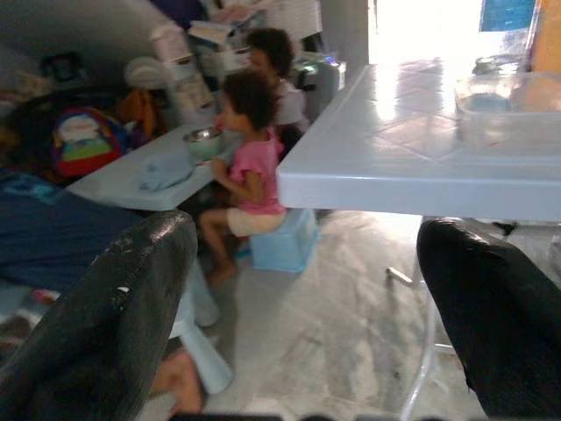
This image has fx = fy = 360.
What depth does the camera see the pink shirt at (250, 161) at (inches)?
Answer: 45.4 in
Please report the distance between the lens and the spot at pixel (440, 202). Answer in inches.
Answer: 13.0 in
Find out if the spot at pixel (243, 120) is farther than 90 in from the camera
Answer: nope
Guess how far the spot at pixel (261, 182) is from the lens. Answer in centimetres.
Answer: 117.7 cm
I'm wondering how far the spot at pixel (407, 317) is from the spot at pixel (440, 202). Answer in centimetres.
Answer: 85.1 cm
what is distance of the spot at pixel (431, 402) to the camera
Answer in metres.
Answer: 0.857 m
